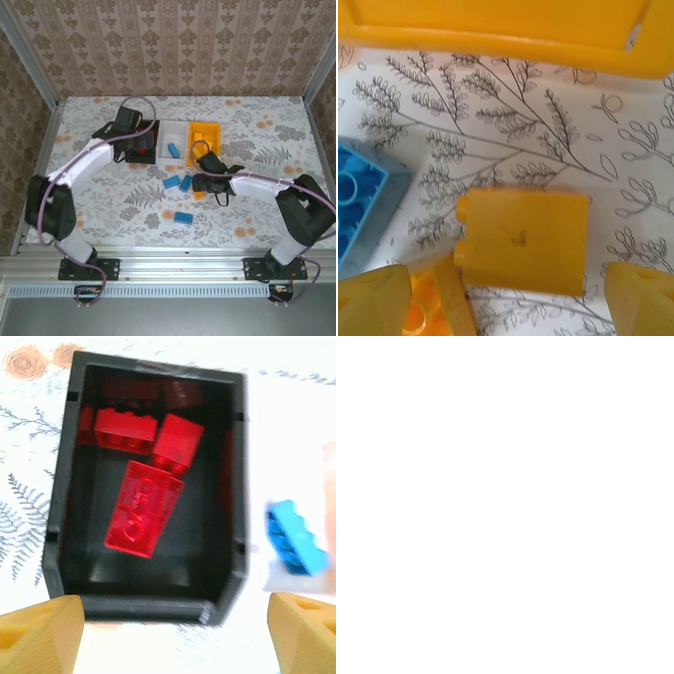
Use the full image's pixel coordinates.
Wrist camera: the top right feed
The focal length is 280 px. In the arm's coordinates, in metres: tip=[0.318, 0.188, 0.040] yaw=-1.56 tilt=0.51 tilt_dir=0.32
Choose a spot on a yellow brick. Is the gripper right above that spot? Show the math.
Yellow brick: pixel (520, 238)
Where the gripper would land: (508, 276)
Gap right in the picture ≈ 0.005 m
Gap up in the picture ≈ 0.014 m
Picture right, in the arm's axes = (cos(yaw), sin(yaw)) = (cos(-1.56), sin(-1.56)) = (0.011, -1.000)
Picture up, in the arm's axes = (-sin(yaw), cos(yaw)) = (1.000, 0.011)
Move = gap right × picture right + gap up × picture up = 0.005 × (0.011, -1.000) + 0.014 × (1.000, 0.011) = (0.014, -0.005) m
Goal = tip + move = (0.318, 0.188) + (0.014, -0.005) = (0.332, 0.183) m
Length of the move = √(0.014² + (-0.005)²) = 0.015 m
Lined up (within 0.02 m)? 0.015 < 0.02, so yes
